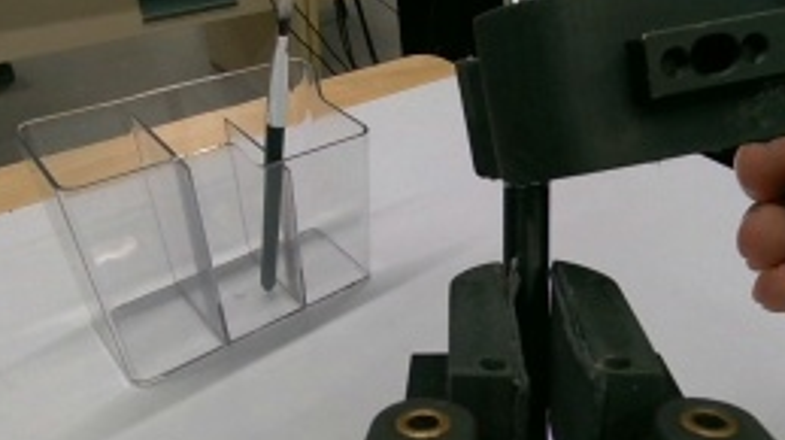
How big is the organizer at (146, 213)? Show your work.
Actual size ≈ 12.6 cm
Edges: (74, 258), (366, 138)
Apparent size = √((366 - 74)² + (258 - 138)²) = 316 px
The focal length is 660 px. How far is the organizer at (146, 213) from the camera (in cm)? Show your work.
Depth = focal length × actual size / apparent size = 660 × 12.6 / 316 = 26.3 cm
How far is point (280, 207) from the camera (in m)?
0.28
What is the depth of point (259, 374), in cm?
29.5
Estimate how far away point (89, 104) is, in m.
1.78
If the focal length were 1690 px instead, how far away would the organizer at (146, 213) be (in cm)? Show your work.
Depth = focal length × actual size / apparent size = 1690 × 12.6 / 316 = 67.4 cm
